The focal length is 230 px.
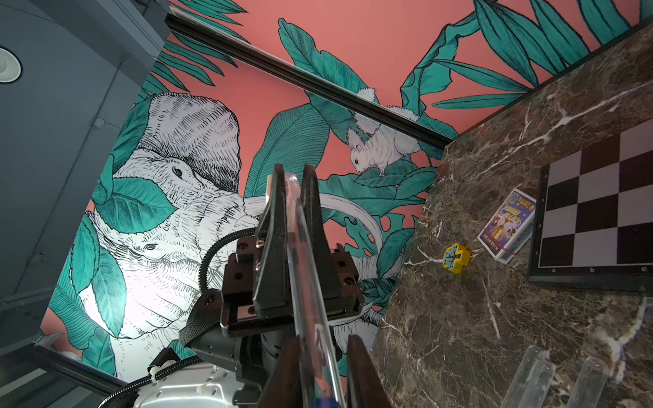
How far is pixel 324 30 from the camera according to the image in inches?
21.14

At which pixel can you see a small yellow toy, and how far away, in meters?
[456,259], 0.413 meters

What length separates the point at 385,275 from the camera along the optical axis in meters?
0.704

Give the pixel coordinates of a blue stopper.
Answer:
(327, 403)

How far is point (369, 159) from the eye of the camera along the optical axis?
0.725 metres

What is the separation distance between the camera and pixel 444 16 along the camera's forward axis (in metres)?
0.395

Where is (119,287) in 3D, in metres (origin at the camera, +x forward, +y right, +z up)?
(0.680, -0.607, -0.215)

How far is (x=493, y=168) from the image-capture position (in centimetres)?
43.2

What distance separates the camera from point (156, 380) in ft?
0.986

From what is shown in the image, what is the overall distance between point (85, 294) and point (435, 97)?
1110mm

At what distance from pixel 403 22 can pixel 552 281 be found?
458 millimetres

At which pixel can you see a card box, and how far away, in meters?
(507, 226), 0.327 meters

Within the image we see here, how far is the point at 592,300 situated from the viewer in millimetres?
219

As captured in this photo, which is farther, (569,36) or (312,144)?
(312,144)

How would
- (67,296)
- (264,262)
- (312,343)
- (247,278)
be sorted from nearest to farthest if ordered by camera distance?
(312,343) < (264,262) < (247,278) < (67,296)

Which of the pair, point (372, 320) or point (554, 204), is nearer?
point (554, 204)

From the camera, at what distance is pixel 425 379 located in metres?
0.395

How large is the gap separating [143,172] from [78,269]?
329mm

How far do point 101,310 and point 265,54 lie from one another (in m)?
0.876

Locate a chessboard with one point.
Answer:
(601, 211)

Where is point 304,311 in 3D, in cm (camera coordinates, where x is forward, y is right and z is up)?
(10.7, -0.9, -4.4)

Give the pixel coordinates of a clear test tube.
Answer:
(306, 269)
